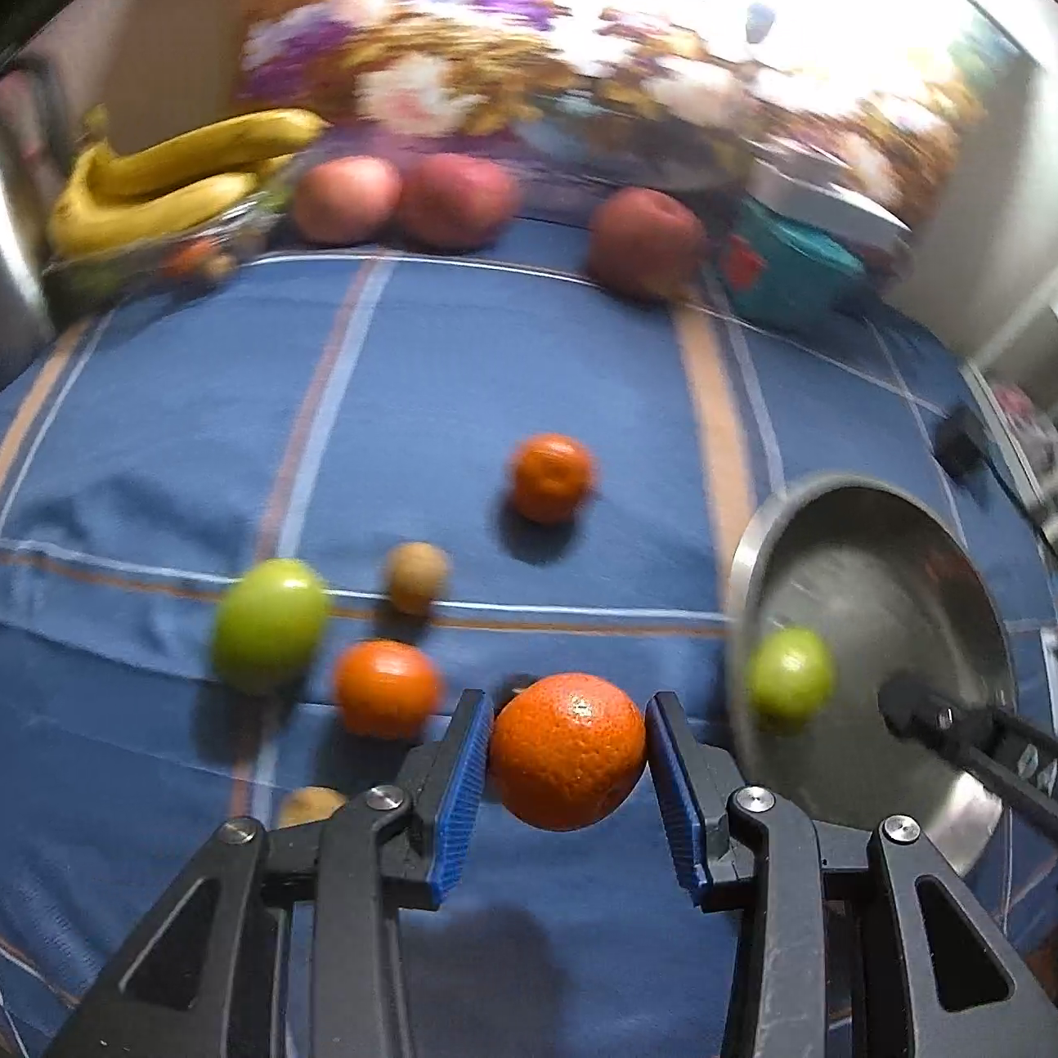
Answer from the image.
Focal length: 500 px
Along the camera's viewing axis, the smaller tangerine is 14.8 cm out.
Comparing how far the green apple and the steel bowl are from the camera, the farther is the steel bowl.
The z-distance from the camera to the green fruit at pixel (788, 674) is 18.0 cm.
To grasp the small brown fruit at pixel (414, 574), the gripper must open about 2.4 cm.
